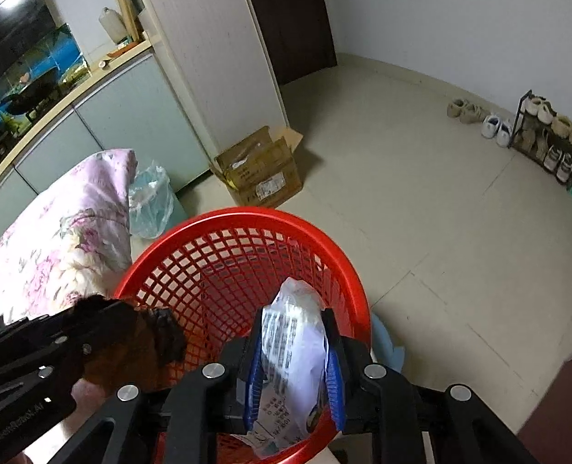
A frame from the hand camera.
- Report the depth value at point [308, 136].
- 140.4cm.
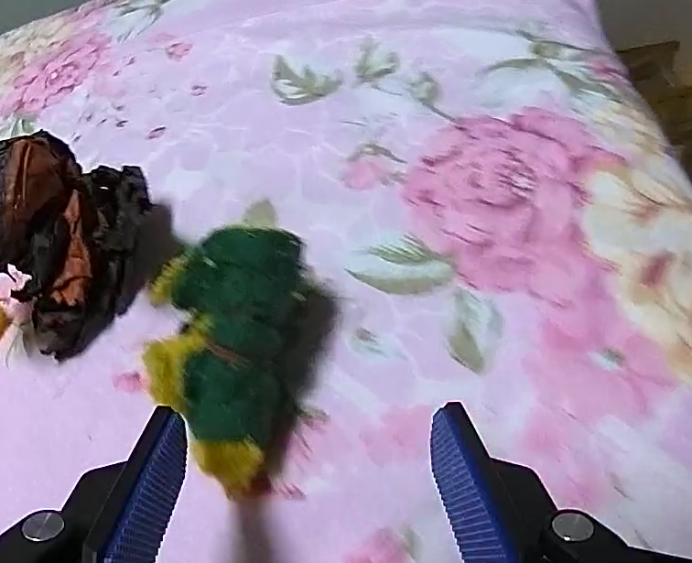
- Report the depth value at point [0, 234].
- 15.8cm.
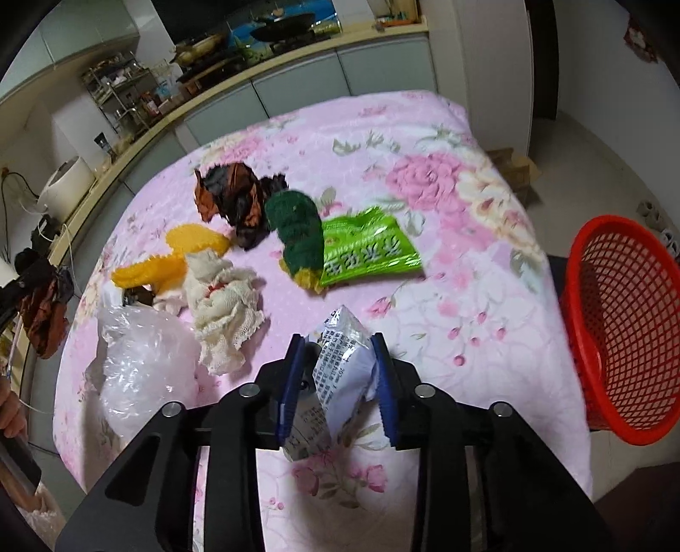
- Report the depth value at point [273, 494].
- 10.4cm.
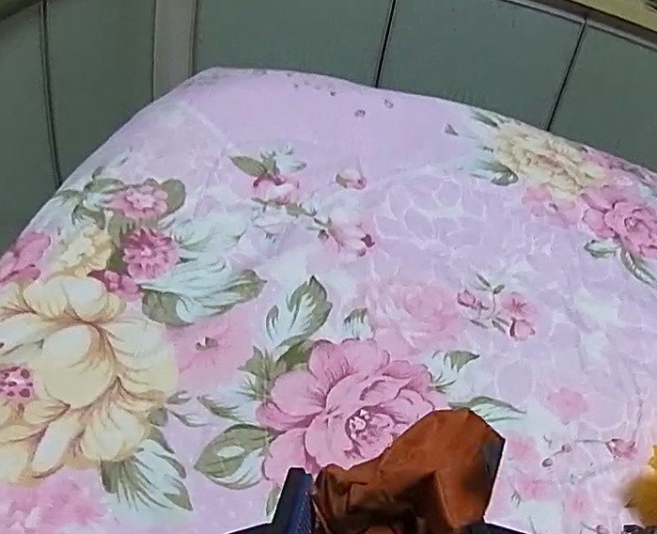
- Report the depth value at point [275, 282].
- 26.7cm.
